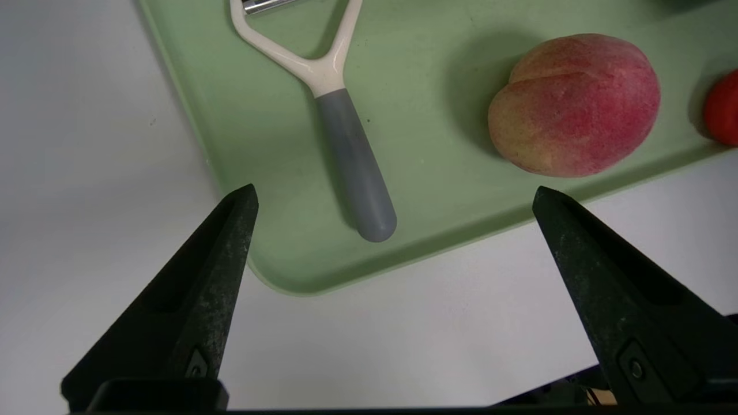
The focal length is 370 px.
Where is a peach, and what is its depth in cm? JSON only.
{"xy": [573, 104], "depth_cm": 15.6}
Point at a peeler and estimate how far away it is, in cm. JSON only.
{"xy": [351, 161], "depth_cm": 19.7}
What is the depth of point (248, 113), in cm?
20.0
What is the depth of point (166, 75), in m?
0.192
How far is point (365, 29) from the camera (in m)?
0.200
